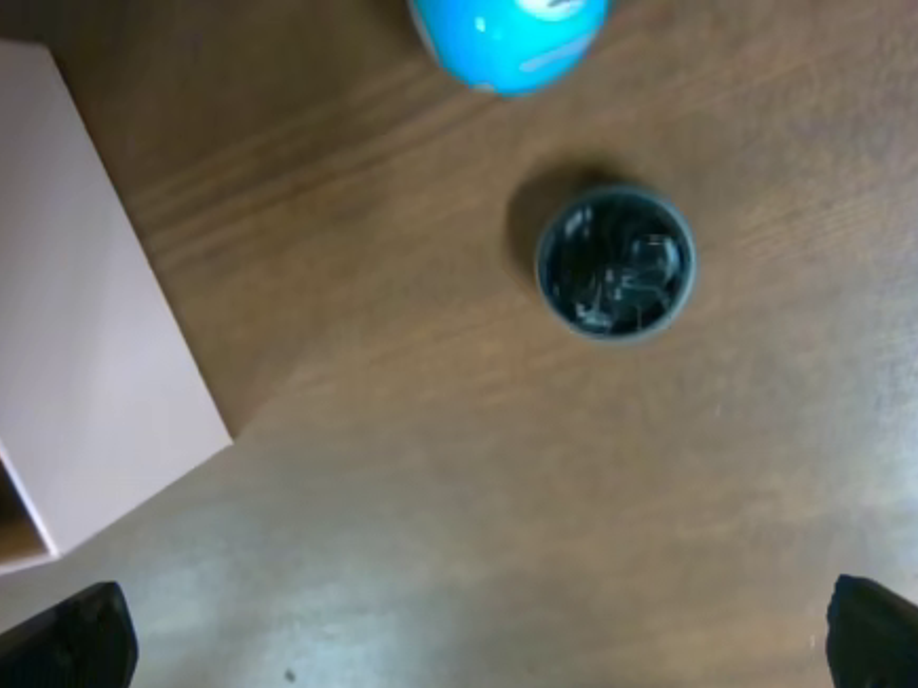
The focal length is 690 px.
- Where is the ball at (507,30) relative to my fingertips, in my own frame (m)? Use a full sentence.
- Getting the fingertips onto the ball at (507,30) requires moving 0.012 metres right, 0.078 metres up and 0.142 metres forward.
- How far should you strafe to line up with the container at (26,288) (m)? Use a full sentence.
- The sideways correction needed to align the end effector with the container at (26,288) is 0.161 metres left.
- How far does the hand need to go straight ahead to be even with the container at (26,288) (m)? Use a full sentence.
- The approach-axis offset between the TCP and the container at (26,288) is 0.166 metres.
